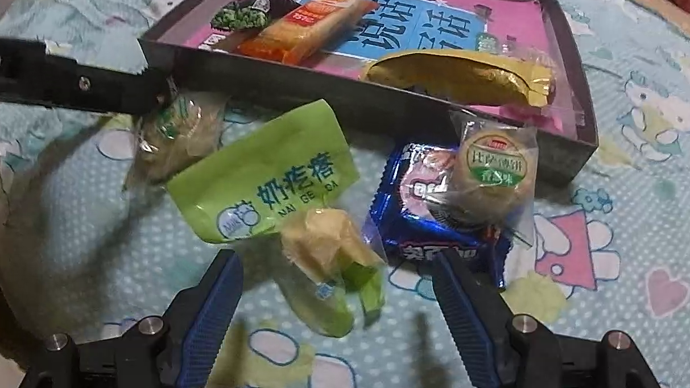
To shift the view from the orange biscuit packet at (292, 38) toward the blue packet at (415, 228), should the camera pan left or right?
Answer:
Right
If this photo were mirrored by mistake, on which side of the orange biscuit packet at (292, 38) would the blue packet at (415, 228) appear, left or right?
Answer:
Left
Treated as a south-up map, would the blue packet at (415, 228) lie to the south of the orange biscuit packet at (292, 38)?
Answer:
No
